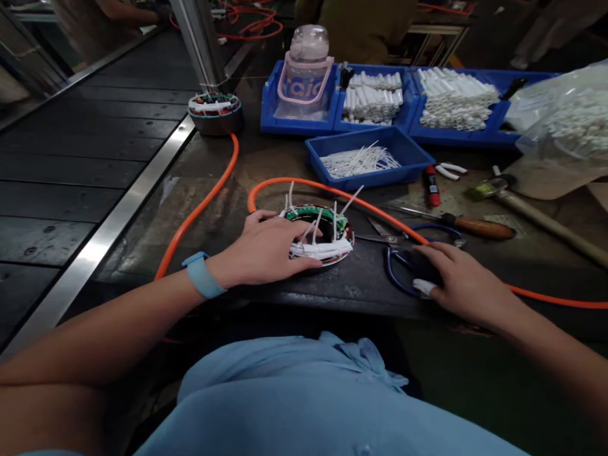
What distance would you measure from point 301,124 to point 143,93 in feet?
1.797

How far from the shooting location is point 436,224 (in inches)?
16.06

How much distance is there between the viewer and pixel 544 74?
52.6 cm

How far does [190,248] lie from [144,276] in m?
0.081

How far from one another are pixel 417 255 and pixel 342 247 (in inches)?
6.36

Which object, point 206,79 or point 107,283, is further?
point 206,79

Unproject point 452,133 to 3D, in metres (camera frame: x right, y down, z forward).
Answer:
(0.306, -0.264, 0.500)

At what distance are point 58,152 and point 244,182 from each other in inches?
17.72

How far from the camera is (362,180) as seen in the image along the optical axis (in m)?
0.403

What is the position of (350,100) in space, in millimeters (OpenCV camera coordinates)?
(101, -371, 503)

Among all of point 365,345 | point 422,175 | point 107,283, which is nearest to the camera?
point 107,283

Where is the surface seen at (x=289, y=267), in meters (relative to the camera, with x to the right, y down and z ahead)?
(-0.017, 0.056, 0.258)

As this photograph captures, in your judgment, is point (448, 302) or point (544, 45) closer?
point (448, 302)

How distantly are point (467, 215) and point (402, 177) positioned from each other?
0.488 feet

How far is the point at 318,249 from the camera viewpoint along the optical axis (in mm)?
295

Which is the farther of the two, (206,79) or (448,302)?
(206,79)

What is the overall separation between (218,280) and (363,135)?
0.449m

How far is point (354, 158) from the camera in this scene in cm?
47.9

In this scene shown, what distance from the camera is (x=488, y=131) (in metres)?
0.494

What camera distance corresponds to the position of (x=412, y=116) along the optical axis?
18.89 inches

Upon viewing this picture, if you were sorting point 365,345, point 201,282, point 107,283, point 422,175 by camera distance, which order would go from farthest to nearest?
point 422,175
point 365,345
point 107,283
point 201,282

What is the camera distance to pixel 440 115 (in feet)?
1.542

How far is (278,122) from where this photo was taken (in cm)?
49.2
